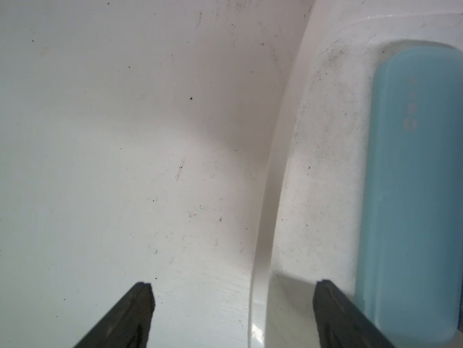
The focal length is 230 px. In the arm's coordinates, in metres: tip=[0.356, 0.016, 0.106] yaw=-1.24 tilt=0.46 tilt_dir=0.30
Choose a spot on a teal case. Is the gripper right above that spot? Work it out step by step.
Teal case: pixel (419, 191)
Where the gripper would land: (233, 226)
Error right in the picture ≈ 0.143 m
Error up in the picture ≈ 0.029 m
Picture right, in the arm's axes = (cos(yaw), sin(yaw)) = (cos(-1.24), sin(-1.24)) = (0.325, -0.946)
Picture up, in the arm's axes = (-sin(yaw), cos(yaw)) = (0.946, 0.325)
Move = error right * picture right + error up * picture up = 0.143 * (0.325, -0.946) + 0.029 * (0.946, 0.325) = (0.074, -0.126) m
Target = tip + move = (0.356, 0.016) + (0.074, -0.126) = (0.430, -0.110) m
Distance to move = sqrt(0.074^2 + (-0.126)^2) = 0.146 m
Lined up (within 0.02 m)? 0.146 >= 0.02, so no
